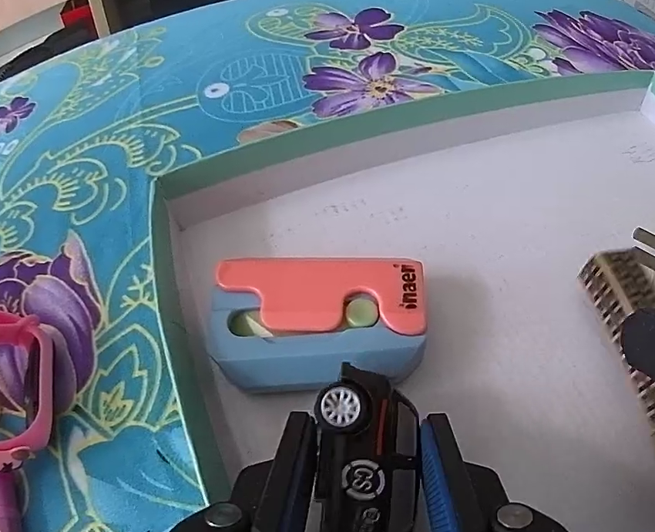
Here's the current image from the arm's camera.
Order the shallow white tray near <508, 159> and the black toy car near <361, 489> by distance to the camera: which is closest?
black toy car
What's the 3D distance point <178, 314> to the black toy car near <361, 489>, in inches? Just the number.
3.4
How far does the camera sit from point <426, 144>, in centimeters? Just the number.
21.5
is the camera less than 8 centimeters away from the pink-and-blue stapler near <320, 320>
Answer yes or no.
no
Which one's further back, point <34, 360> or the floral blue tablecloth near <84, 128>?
floral blue tablecloth near <84, 128>
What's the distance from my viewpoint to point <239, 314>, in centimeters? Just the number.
15.1
